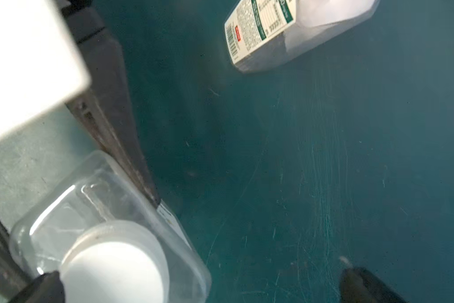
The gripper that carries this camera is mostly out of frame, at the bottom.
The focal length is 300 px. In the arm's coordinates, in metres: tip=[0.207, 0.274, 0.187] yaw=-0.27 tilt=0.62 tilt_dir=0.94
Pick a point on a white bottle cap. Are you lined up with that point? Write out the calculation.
White bottle cap: at (115, 279)
Spot straight below the gripper: (184, 263)
Error right in the picture ~ -0.027 m
Error up in the picture ~ 0.003 m
Picture right, in the arm's axes = (cos(yaw), sin(yaw)) = (cos(-0.27), sin(-0.27)) = (0.964, -0.267)
Picture up, in the arm's axes = (-sin(yaw), cos(yaw)) = (0.267, 0.964)
Move = error right * picture right + error up * picture up = -0.027 * (0.964, -0.267) + 0.003 * (0.267, 0.964) = (-0.025, 0.010) m
Goal = tip + move = (0.207, 0.274) + (-0.025, 0.010) = (0.182, 0.284) m
Length of the move = sqrt((-0.025)**2 + 0.010**2) = 0.027 m
Lined up (within 0.02 m)? 0.027 >= 0.02, so no
